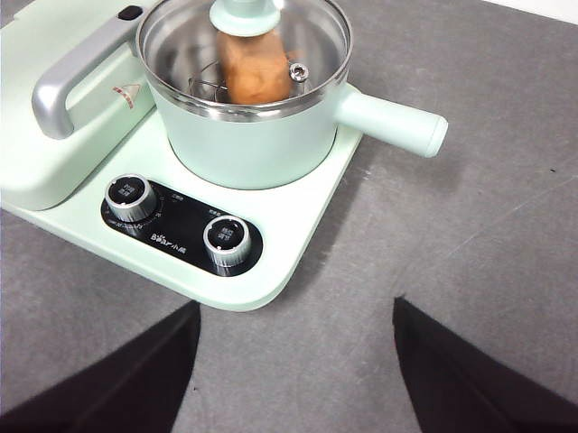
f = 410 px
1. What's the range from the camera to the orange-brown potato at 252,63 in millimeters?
302
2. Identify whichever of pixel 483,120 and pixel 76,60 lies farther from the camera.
pixel 483,120
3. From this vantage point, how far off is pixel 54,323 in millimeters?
331
